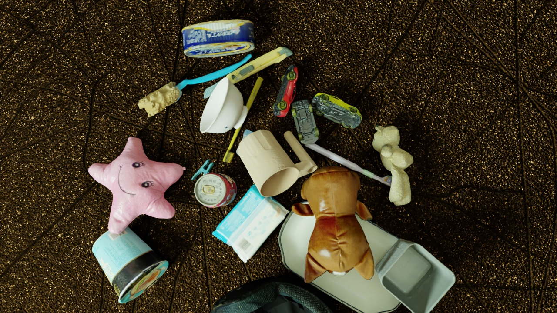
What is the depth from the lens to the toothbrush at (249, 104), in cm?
82.3
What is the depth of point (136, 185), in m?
0.767
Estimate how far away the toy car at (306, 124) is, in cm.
79.8
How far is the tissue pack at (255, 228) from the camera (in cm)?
78.1
